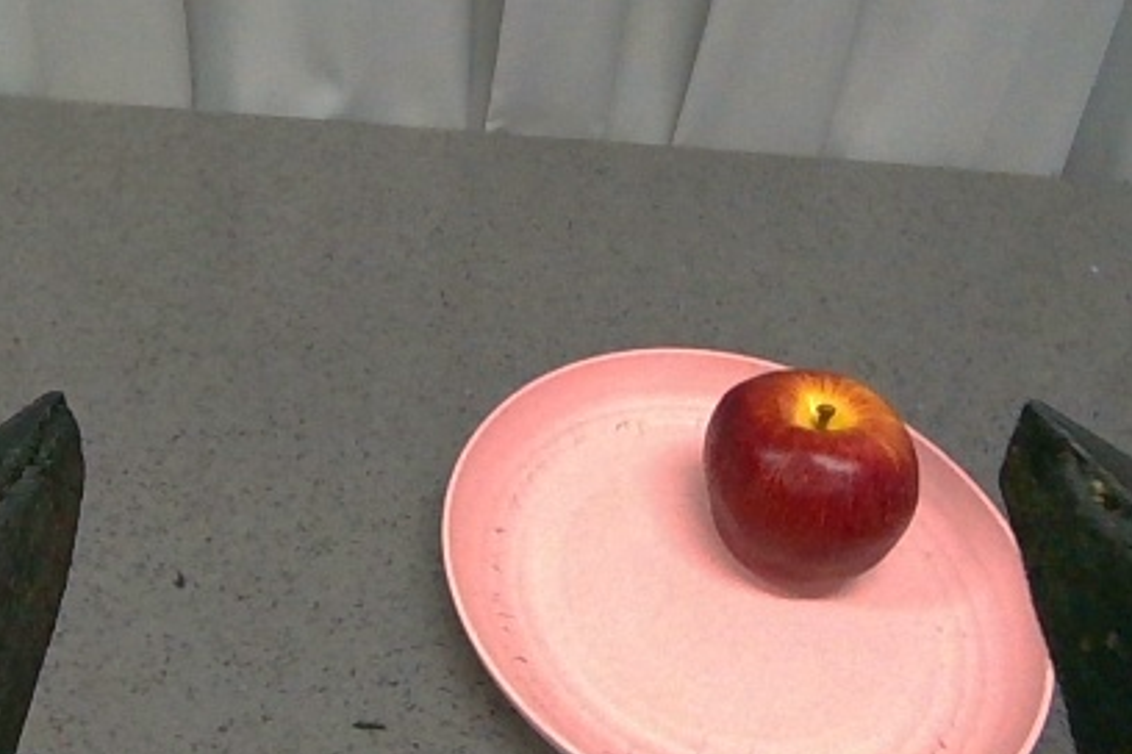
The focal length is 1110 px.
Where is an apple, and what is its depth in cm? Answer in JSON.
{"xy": [811, 467], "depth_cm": 39.8}
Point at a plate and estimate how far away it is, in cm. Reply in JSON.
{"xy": [861, 716], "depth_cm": 38.7}
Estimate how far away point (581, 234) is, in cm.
64.5
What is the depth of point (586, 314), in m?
0.581
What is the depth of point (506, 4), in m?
0.685
